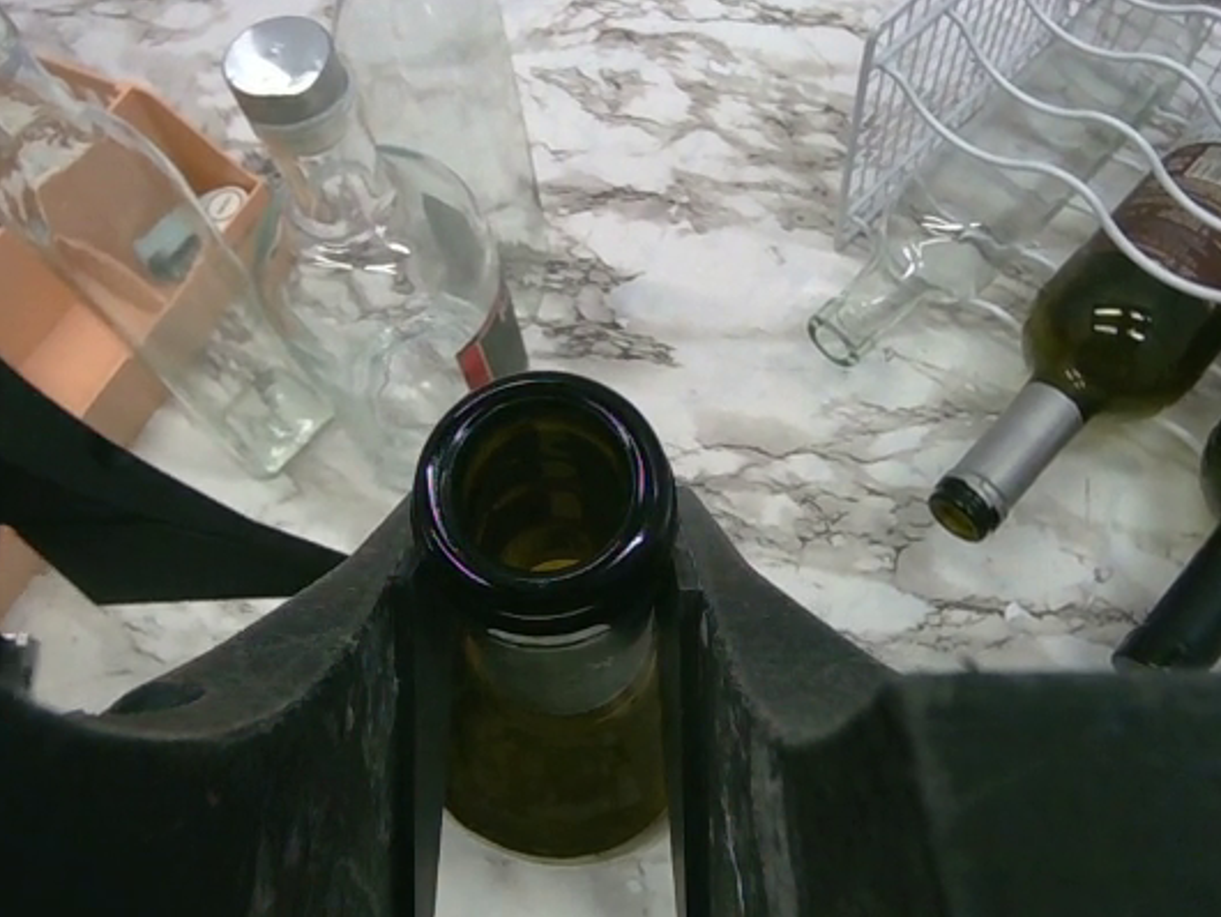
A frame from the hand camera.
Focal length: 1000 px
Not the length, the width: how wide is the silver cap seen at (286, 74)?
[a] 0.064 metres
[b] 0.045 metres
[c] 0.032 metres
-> [c] 0.032 metres
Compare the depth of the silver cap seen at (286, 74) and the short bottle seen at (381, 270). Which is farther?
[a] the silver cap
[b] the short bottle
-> [b] the short bottle
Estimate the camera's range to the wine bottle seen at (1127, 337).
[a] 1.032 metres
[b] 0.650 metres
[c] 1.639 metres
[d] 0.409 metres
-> [d] 0.409 metres
